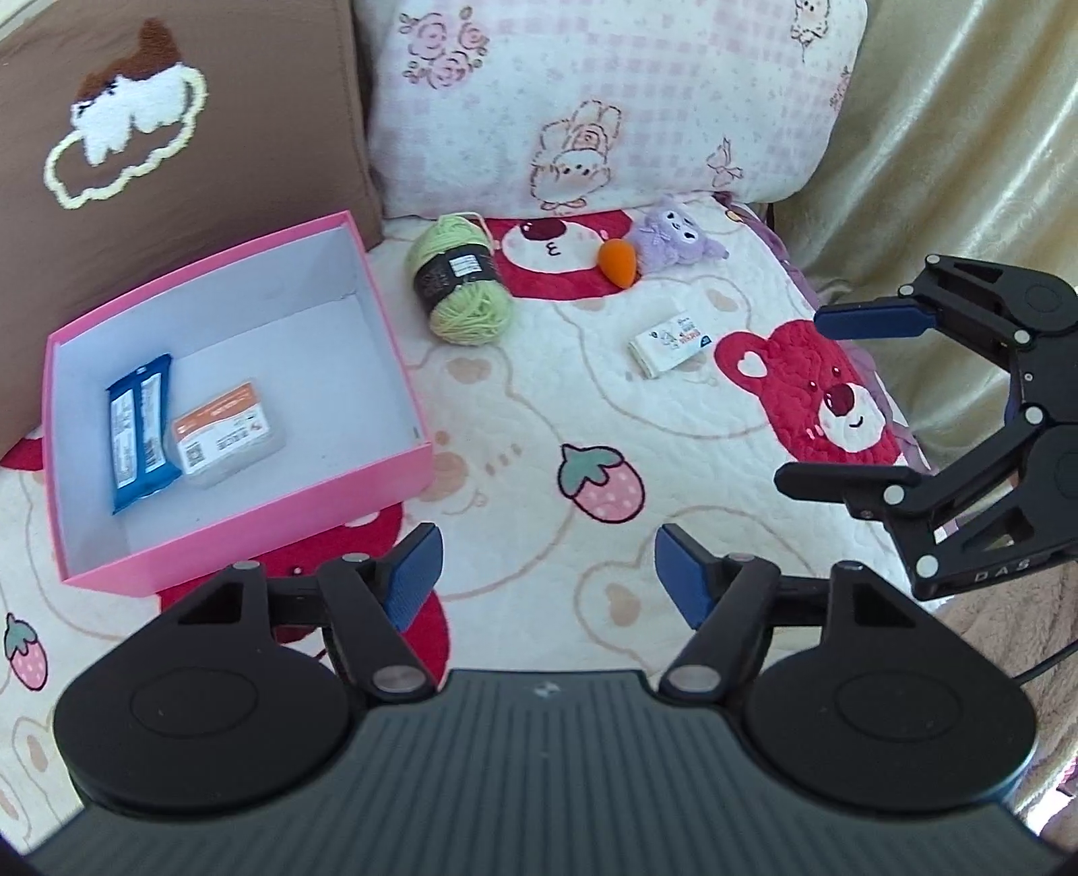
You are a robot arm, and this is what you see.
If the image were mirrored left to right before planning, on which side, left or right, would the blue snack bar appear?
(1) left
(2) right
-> (2)
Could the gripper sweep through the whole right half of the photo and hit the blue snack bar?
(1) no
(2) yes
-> (1)
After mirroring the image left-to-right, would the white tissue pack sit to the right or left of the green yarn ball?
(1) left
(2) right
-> (1)
